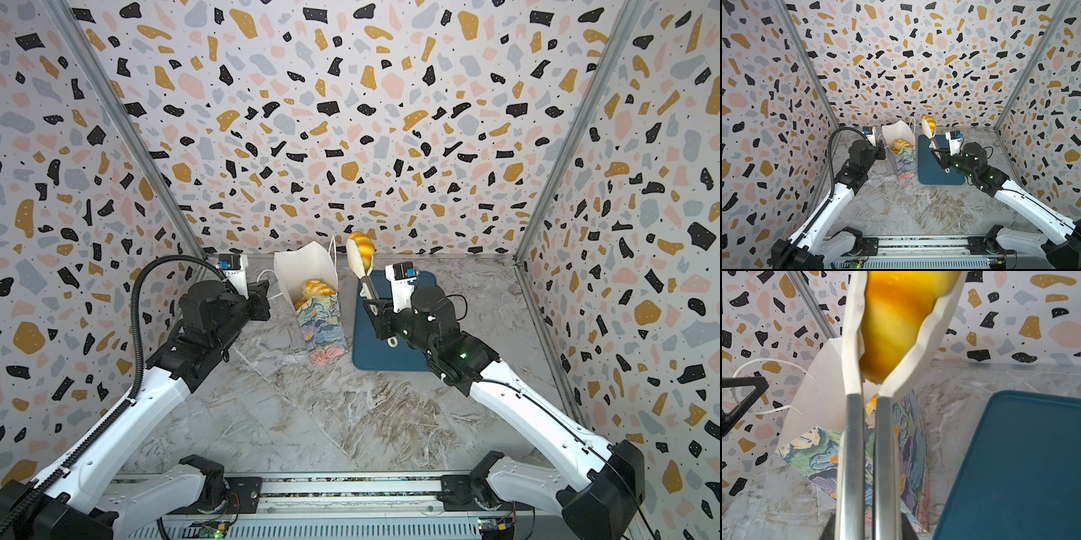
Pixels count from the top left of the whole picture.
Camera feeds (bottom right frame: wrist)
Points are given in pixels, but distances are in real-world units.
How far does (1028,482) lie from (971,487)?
85 millimetres

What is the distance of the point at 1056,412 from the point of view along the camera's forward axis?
1.444 ft

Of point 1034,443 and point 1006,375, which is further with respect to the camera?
point 1006,375

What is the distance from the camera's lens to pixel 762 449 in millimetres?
658

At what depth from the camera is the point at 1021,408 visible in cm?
46.4

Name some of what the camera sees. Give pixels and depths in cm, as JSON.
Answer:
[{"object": "ridged roll", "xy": [907, 292], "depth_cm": 9.2}]

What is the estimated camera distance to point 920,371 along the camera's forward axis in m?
0.09

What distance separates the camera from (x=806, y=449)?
230 millimetres

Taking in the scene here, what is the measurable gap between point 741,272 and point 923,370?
2.396 feet

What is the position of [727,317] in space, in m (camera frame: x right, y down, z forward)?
(-0.495, -0.237, 0.527)

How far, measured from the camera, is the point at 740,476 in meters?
0.61

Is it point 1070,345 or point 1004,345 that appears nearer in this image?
point 1070,345

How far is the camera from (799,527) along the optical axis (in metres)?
0.44

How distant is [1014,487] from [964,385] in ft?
0.83

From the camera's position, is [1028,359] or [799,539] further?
[1028,359]

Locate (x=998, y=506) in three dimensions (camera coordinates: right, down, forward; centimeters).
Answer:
(15.0, 15.1, 36.4)

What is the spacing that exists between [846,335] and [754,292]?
704 millimetres

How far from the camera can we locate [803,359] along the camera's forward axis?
744 mm
